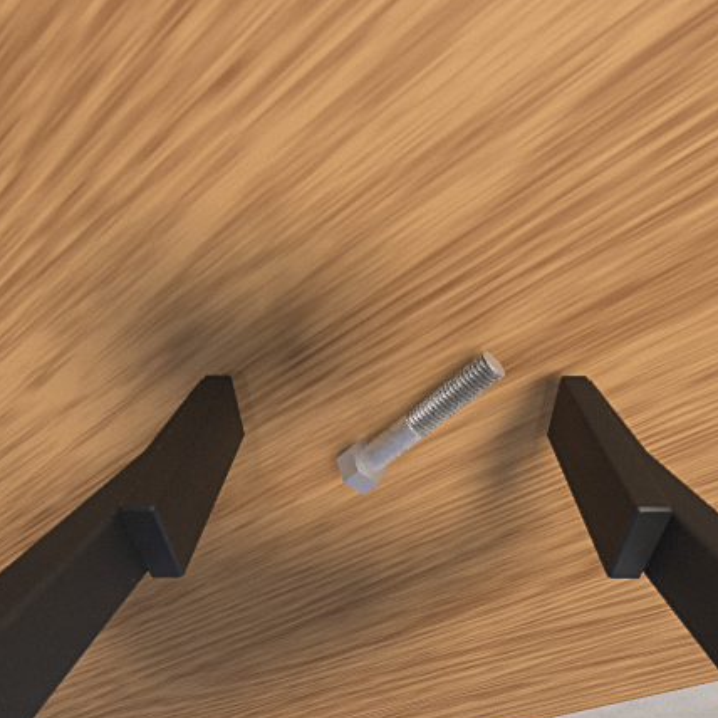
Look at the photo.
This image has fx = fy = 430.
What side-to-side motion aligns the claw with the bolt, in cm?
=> 0.5 centimetres right
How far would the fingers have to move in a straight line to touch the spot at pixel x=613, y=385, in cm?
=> Roughly 5.8 centimetres
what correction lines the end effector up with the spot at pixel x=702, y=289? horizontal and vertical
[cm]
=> 7.1 centimetres right / 3.0 centimetres up
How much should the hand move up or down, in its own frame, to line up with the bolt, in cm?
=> 0.5 centimetres down
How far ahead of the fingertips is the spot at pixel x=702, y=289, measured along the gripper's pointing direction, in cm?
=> Roughly 0.6 centimetres
